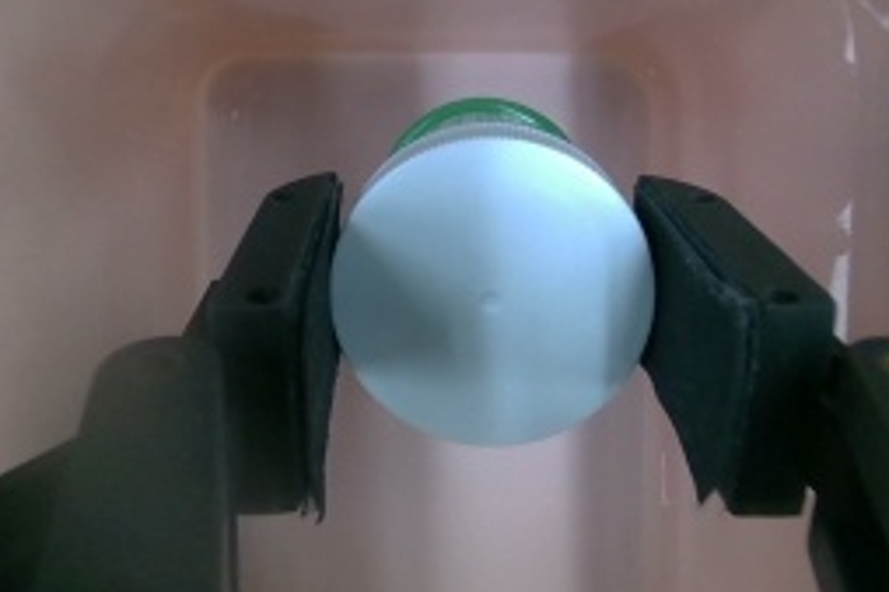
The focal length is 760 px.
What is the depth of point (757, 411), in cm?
7.3
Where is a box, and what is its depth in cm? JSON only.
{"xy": [169, 54], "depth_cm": 20.8}
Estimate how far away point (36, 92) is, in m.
0.147
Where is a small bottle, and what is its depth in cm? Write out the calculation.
Position in the image: (495, 260)
Endpoints: (376, 397), (601, 172)
Apparent size = √((601 − 376)² + (397 − 172)²) = 318 px
Physical size ≈ 3.8 cm
Depth = focal length × physical size ÷ apparent size = 760 × 3.8 ÷ 318 = 9.1 cm
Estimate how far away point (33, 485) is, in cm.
6.4
